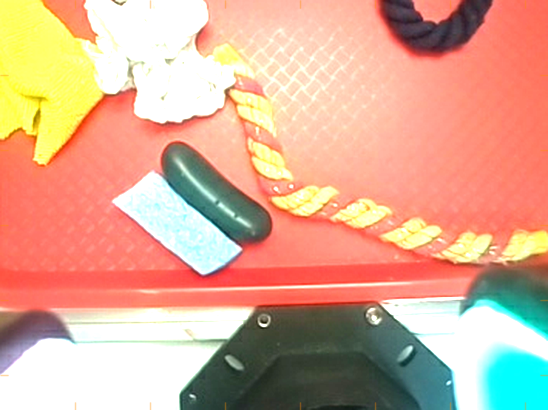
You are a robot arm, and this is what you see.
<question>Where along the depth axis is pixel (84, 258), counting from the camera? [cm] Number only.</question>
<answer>29.3</answer>
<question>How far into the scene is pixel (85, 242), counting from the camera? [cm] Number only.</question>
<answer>29.4</answer>
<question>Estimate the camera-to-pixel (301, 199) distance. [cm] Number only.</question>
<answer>28.7</answer>
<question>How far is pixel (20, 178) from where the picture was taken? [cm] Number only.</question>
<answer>29.3</answer>
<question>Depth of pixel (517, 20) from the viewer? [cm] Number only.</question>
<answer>29.7</answer>
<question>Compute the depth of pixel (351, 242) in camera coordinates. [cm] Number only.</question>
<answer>29.6</answer>
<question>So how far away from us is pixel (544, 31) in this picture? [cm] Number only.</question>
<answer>29.8</answer>
